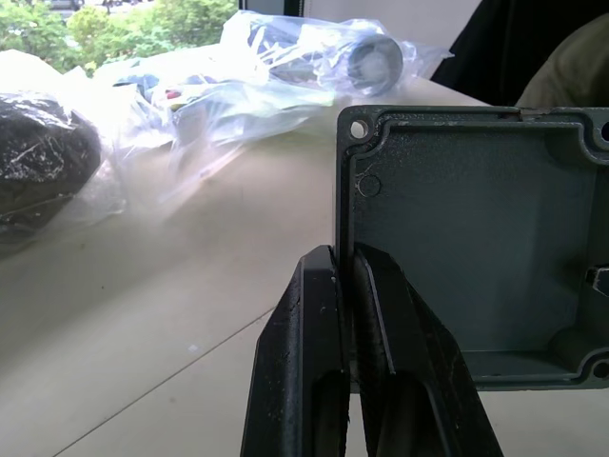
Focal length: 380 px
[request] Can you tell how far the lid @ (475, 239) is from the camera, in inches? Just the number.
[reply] 4.0
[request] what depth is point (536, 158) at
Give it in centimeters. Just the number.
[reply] 9.7
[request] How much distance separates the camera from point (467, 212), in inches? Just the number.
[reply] 3.9
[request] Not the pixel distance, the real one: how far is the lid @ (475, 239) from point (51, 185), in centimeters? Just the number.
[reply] 25.4
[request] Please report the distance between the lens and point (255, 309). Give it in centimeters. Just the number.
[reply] 24.7
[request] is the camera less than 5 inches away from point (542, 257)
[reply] Yes.
